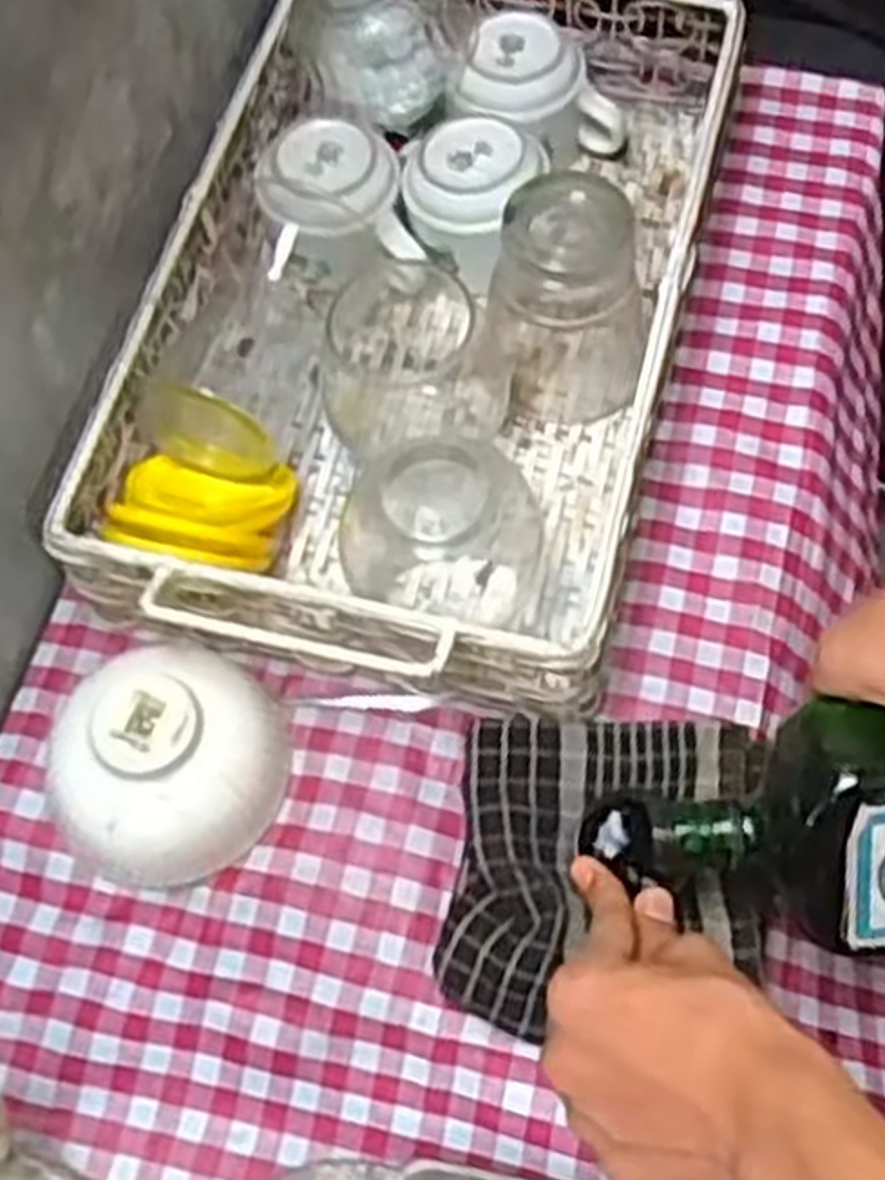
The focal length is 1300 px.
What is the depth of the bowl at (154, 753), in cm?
58.0
